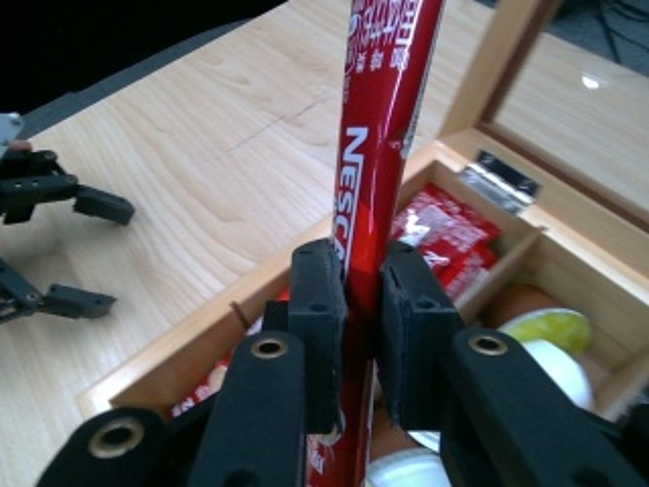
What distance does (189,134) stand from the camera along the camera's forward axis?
0.39 meters

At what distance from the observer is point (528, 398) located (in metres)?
0.06

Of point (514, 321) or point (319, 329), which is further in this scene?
point (514, 321)

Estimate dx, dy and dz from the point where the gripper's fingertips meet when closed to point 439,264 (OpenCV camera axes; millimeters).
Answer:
(53, 4, 117)

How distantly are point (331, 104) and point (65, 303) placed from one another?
26.1cm

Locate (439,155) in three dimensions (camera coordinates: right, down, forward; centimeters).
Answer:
(6.4, -5.0, 24.9)

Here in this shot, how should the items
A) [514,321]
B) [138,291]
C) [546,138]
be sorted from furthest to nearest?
[546,138]
[138,291]
[514,321]

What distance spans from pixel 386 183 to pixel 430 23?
0.03 metres

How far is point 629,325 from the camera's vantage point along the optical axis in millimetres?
203

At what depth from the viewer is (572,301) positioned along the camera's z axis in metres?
0.22

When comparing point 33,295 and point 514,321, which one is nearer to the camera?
point 514,321

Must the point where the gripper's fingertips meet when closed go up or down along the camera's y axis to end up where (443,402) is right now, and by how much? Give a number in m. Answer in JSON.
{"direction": "down", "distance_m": 0.020}

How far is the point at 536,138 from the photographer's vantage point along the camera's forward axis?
34.8cm

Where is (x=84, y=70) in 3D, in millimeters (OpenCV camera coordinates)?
(-610, -441, 1100)

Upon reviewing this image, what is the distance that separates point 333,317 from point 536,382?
31 millimetres

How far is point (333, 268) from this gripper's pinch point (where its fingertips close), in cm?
2.2

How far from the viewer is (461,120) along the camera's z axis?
0.24m

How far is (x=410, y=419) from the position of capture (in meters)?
0.08

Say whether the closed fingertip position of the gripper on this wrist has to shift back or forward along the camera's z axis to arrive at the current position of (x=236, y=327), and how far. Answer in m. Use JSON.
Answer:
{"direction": "forward", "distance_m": 0.105}

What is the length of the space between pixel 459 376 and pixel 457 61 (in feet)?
1.33

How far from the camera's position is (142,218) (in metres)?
0.34

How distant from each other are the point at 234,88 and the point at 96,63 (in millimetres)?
904

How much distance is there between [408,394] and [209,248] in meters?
0.26

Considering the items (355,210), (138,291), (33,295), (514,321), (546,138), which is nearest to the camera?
(355,210)

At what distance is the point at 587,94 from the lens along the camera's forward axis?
37.1 centimetres

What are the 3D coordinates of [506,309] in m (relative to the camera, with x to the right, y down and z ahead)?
(0.093, 0.034, 0.227)

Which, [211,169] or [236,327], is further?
[211,169]
